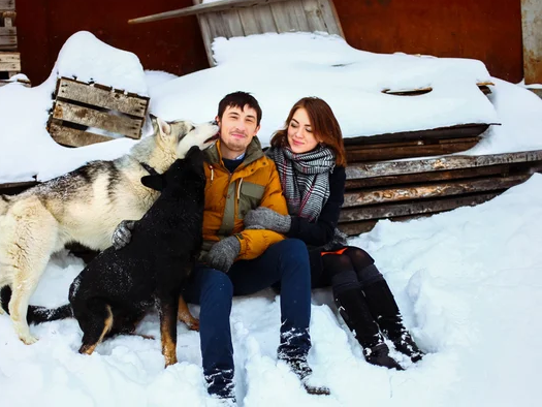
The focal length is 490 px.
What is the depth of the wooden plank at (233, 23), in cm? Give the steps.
Edge pixels: (230, 9), (235, 36)
Physical size ~ 33.9 cm
Size in the image = sqrt((235 - 230)**2 + (36 - 9)**2) = 27 px
Distance from the camera = focal length * physical size / size in the image = 490 * 33.9 / 27 = 615.2 cm
